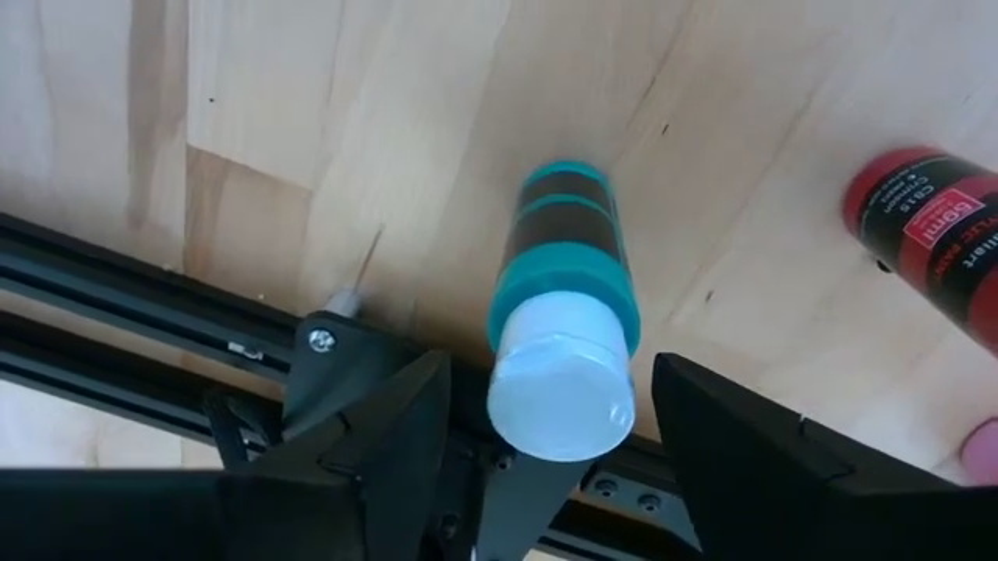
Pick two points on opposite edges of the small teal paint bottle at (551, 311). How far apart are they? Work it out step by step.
True size ≈ 3.1 cm
Endpoints: (490, 311), (638, 311)
Apparent size = 638 - 490 = 148 px
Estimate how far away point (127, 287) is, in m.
0.194
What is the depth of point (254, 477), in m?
0.038
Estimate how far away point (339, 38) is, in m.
0.155
